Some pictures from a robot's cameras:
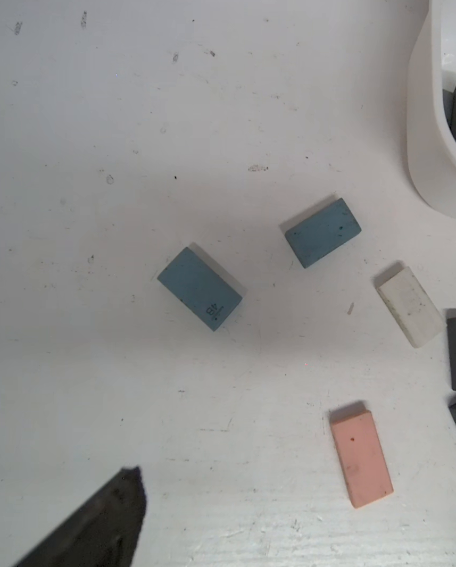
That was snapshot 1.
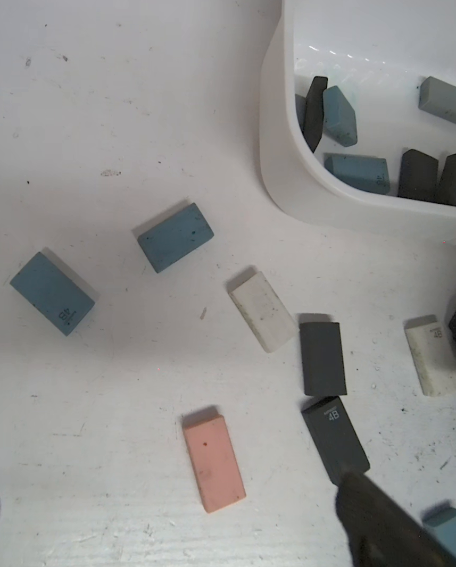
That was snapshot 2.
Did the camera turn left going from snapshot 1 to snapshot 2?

No

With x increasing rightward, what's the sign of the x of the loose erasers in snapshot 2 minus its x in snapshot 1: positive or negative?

Negative

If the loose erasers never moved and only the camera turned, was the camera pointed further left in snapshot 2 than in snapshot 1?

No

